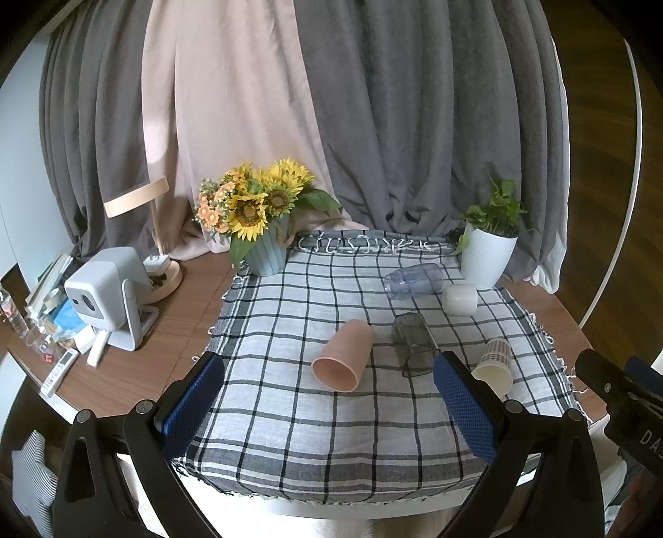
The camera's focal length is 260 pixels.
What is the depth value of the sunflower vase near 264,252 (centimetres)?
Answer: 58.4
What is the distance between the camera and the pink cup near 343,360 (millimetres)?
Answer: 335
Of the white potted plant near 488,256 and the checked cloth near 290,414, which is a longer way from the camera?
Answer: white potted plant
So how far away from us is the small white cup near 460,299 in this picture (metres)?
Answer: 0.462
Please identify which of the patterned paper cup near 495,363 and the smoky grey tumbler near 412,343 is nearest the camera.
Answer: patterned paper cup
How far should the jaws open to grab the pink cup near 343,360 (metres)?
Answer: 0.067
